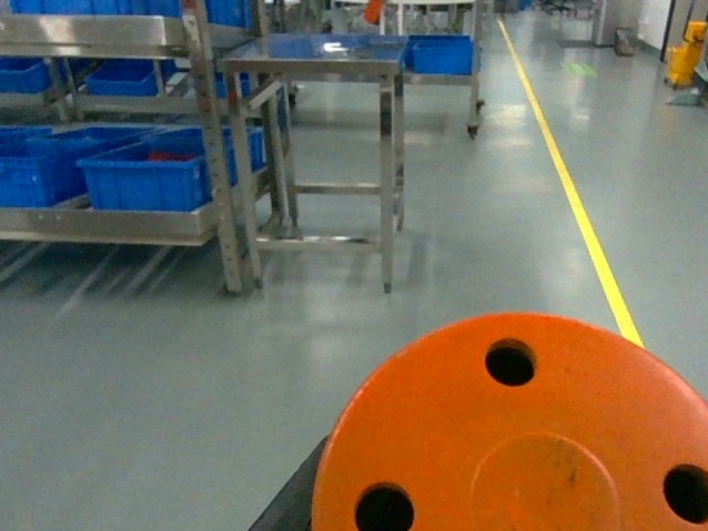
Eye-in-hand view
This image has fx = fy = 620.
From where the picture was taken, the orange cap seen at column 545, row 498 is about six centimetres away.
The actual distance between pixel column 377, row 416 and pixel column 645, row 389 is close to three centimetres.
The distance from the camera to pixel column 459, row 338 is seven centimetres.
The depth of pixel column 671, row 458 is six centimetres.
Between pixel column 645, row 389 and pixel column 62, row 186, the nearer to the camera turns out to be pixel column 645, row 389.
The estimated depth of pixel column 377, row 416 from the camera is seven centimetres.
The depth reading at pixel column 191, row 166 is one hundred ninety-seven centimetres.
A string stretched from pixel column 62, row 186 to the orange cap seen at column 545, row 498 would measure two hundred thirty-one centimetres.
